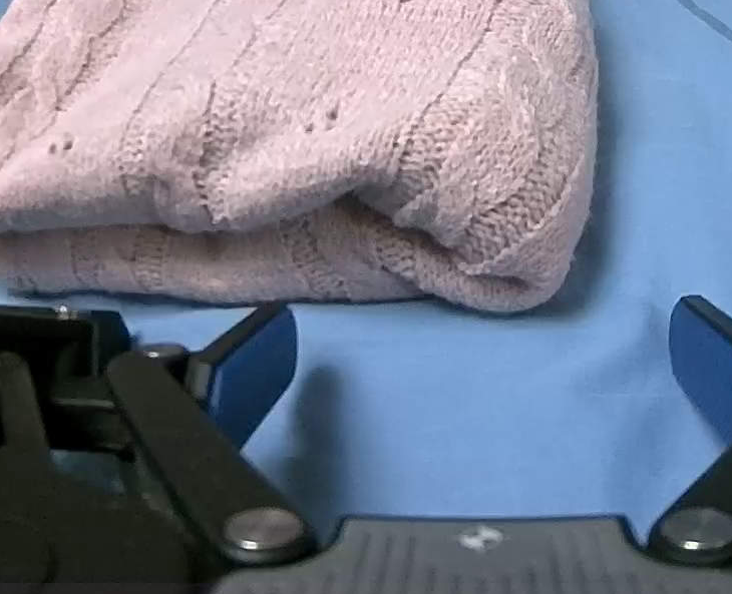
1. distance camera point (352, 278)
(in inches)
7.3
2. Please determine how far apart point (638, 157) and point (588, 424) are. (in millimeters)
91
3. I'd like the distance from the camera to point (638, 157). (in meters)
0.204
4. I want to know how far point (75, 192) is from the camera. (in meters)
0.181
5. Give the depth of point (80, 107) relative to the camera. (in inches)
7.8
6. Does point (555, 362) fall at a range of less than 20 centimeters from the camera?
Yes
